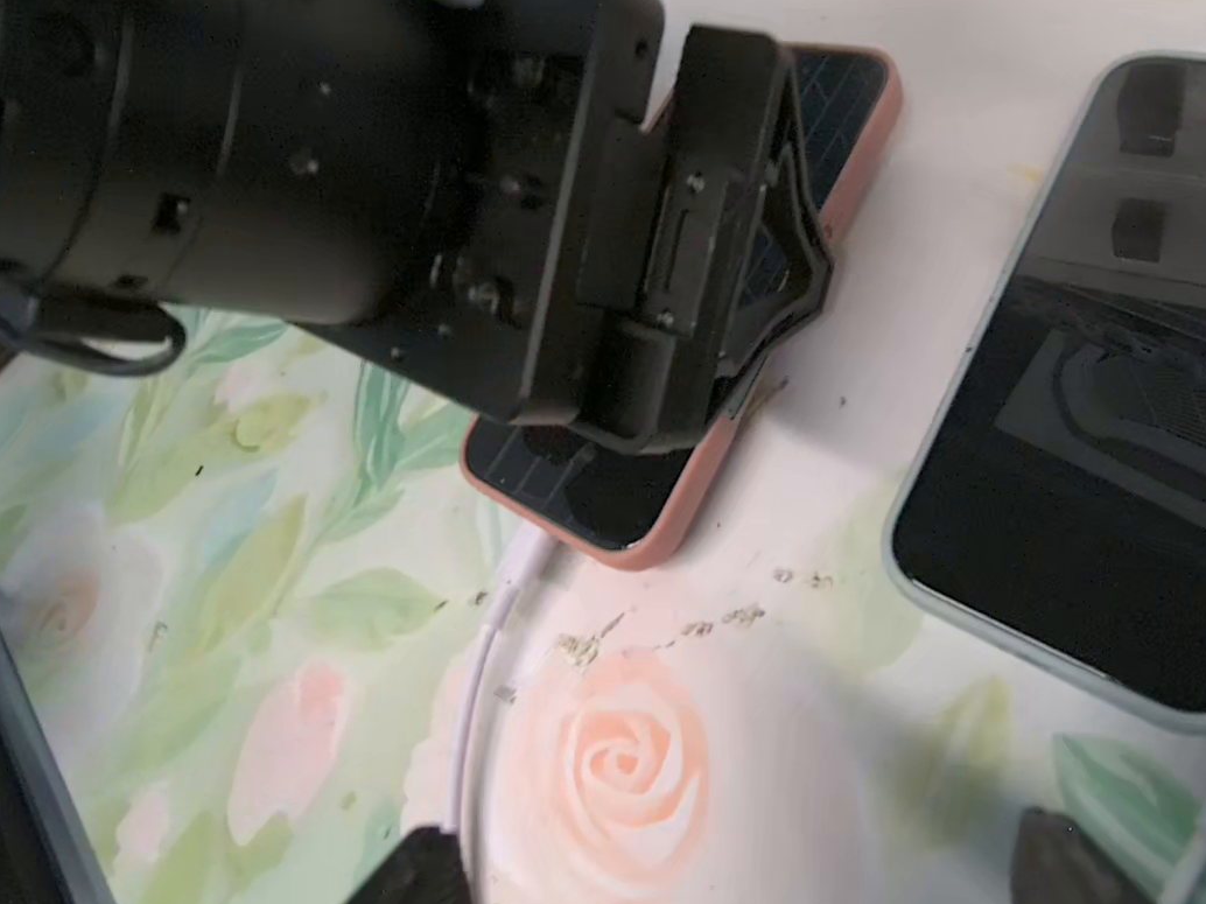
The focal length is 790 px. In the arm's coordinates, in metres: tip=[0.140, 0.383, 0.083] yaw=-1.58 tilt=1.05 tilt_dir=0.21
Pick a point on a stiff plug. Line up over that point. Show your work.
Stiff plug: pixel (531, 568)
Going straight down, the gripper lands at: (850, 879)
Error right in the image ≈ -0.081 m
Error up in the image ≈ 0.067 m
Image right, in the arm's axes = (cos(yaw), sin(yaw)) = (cos(-1.58), sin(-1.58)) = (-0.009, -1.000)
Image up, in the arm's axes = (-sin(yaw), cos(yaw)) = (1.000, -0.009)
Move = error right * image right + error up * image up = -0.081 * (-0.009, -1.000) + 0.067 * (1.000, -0.009) = (0.068, 0.080) m
Target = tip + move = (0.140, 0.383) + (0.068, 0.080) = (0.208, 0.463) m
Distance to move = sqrt(0.068^2 + 0.080^2) = 0.105 m
Lined up before moving (within 0.02 m)? 0.105 >= 0.02, so no
